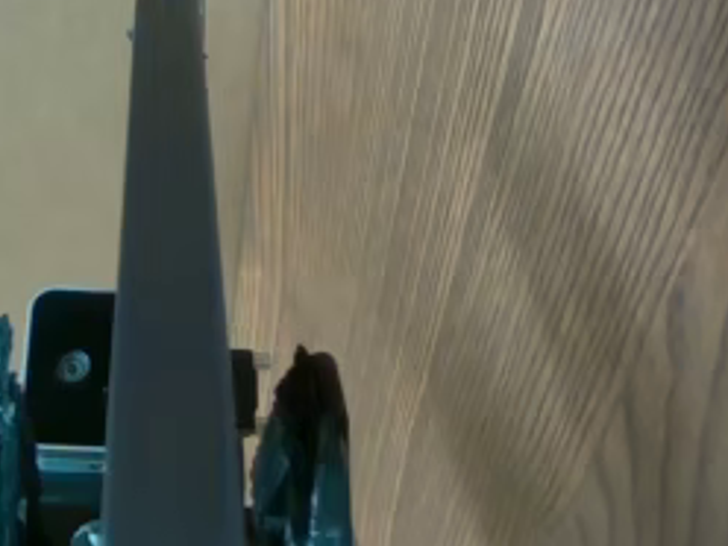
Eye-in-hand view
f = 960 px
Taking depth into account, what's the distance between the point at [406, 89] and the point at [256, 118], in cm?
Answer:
I get 12.8 cm.
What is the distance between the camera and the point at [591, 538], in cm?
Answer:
Close to 40.5 cm.
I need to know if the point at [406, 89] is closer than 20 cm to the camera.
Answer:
no
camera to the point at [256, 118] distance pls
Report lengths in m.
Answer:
Maybe 0.516 m.
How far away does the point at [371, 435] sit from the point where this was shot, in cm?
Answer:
It's 51.4 cm away.
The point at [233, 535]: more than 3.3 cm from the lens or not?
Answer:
yes
